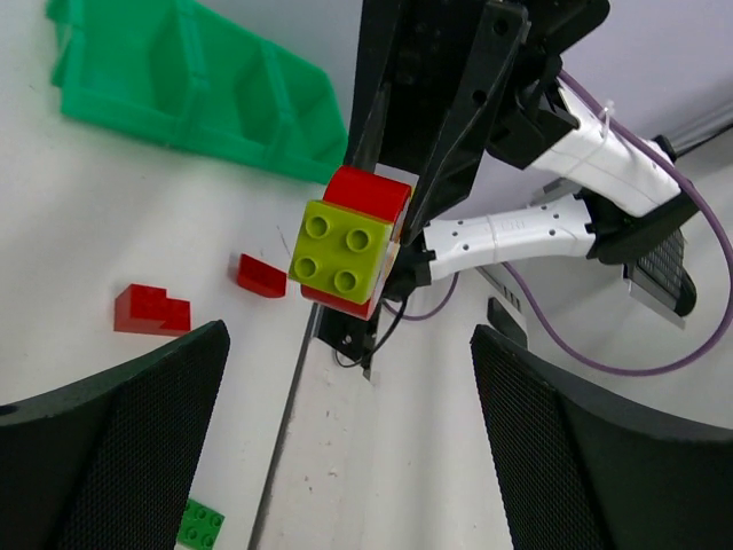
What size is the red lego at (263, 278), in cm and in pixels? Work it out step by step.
Real span ≈ 6.1 cm
Edges: (239, 268), (286, 289)
Span in pixels = √((286 - 239)² + (289 - 268)²) = 51 px
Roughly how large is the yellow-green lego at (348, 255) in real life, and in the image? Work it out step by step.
Real span ≈ 3.1 cm
Edges: (298, 238), (380, 266)
Span in pixels = √((380 - 298)² + (266 - 238)²) = 87 px
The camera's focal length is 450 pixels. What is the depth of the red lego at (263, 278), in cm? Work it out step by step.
Distance from the camera = focal length · real span / span in pixels = 450 · 6.1 / 51 = 53.8 cm
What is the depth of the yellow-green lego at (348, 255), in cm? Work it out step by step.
Distance from the camera = focal length · real span / span in pixels = 450 · 3.1 / 87 = 16.0 cm
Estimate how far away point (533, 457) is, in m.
0.095
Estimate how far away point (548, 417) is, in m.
0.087
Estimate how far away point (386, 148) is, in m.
0.274
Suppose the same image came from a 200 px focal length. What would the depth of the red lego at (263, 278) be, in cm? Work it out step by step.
Distance from the camera = focal length · real span / span in pixels = 200 · 6.1 / 51 = 23.9 cm
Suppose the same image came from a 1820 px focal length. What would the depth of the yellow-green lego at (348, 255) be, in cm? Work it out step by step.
Distance from the camera = focal length · real span / span in pixels = 1820 · 3.1 / 87 = 64.9 cm
